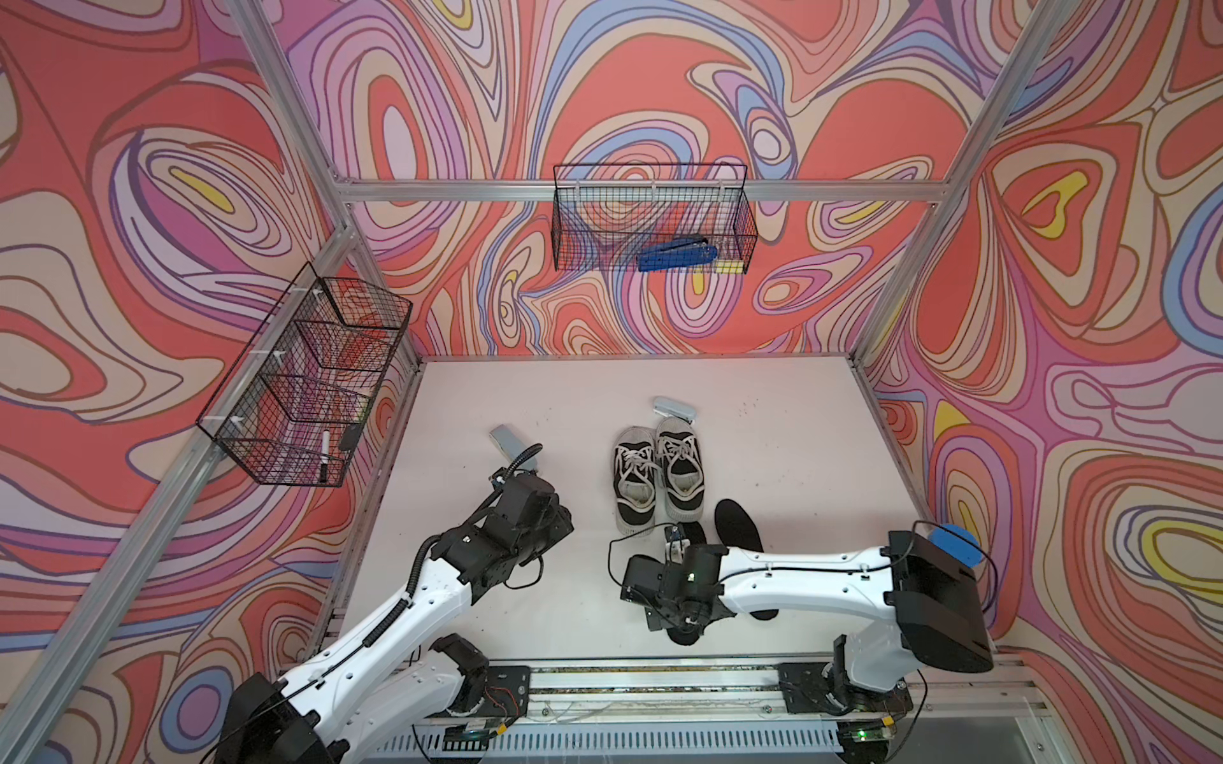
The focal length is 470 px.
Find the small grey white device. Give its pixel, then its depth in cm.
(683, 411), 106.2 cm
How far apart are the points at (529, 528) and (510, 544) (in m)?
0.035
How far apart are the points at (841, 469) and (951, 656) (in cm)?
61.4
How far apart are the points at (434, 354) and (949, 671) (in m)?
1.209
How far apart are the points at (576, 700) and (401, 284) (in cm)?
93.3
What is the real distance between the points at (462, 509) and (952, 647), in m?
0.566
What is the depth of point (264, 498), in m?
0.752
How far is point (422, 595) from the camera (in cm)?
50.4
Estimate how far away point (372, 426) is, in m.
1.072
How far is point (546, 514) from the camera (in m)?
0.719
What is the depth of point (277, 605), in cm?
77.4
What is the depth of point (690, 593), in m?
0.559
